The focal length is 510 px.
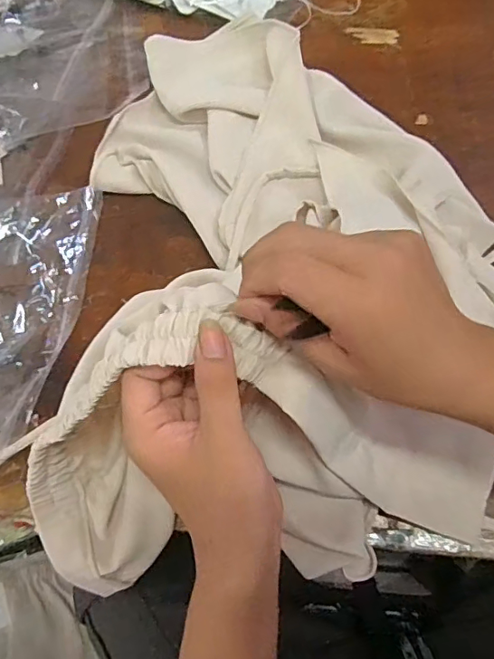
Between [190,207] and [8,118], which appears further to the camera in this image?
[8,118]

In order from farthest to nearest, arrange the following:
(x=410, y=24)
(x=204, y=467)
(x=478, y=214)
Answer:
(x=410, y=24), (x=478, y=214), (x=204, y=467)

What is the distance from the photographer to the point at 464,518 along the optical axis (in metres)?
0.346

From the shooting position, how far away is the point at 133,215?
1.496 ft

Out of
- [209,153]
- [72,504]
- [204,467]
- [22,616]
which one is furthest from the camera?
[22,616]

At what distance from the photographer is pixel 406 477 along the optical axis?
13.70 inches

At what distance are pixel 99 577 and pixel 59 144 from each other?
0.384 metres

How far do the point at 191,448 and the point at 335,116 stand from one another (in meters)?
0.342

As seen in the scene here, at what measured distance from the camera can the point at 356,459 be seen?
0.327 metres

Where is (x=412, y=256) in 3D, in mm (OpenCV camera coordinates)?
(76, -33, 235)

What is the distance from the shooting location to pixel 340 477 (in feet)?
1.034

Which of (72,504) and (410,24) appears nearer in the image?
(72,504)

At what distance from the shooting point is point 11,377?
0.391 meters

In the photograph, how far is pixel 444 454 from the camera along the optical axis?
35.6 cm

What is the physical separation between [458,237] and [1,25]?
1.708ft

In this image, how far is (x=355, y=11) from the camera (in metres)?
0.538

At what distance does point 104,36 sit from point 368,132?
284 mm

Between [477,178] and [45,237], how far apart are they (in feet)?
1.258

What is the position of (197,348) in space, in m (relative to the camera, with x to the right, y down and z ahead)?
(-0.024, 0.010, 0.255)

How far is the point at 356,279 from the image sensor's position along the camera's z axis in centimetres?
21.6

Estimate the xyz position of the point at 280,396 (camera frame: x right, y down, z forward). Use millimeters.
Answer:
(17, 35, 269)

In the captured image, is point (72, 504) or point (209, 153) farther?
point (209, 153)

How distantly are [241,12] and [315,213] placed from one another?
11.29 inches
